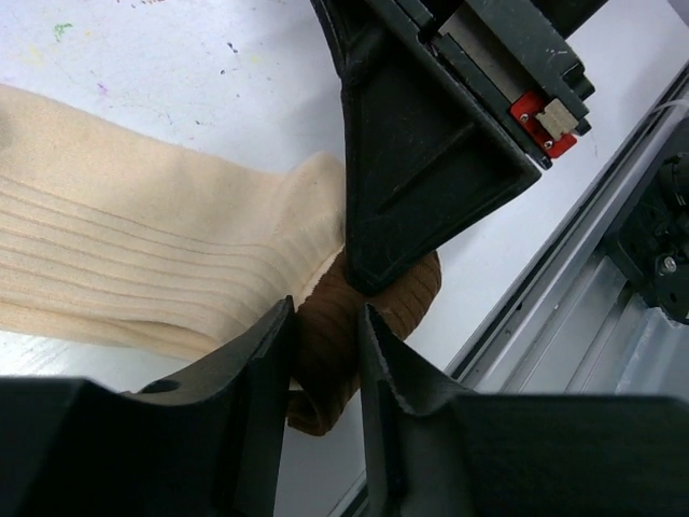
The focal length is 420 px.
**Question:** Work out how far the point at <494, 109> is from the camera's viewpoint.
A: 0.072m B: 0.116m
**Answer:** B

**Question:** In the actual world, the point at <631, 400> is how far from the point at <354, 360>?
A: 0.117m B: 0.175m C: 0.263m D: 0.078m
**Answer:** A

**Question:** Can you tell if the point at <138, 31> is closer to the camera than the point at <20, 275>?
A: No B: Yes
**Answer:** A

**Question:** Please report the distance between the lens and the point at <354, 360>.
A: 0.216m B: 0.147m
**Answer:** B

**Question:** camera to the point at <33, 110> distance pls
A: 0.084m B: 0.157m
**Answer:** B

